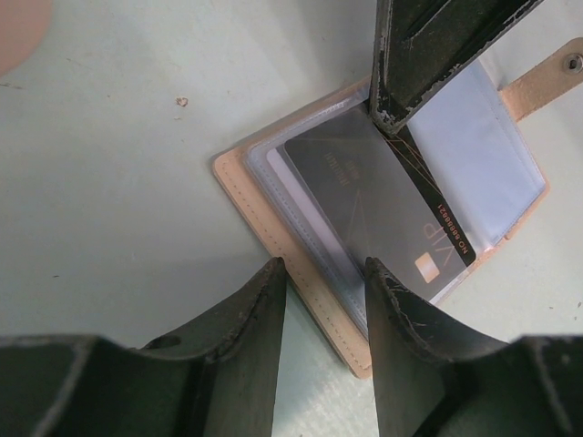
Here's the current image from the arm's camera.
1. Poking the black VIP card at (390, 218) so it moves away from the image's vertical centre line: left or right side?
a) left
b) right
a
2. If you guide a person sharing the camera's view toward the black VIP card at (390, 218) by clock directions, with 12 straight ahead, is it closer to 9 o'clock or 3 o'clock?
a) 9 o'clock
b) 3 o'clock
b
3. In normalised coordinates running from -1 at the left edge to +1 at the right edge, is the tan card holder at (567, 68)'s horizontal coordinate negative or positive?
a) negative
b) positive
b
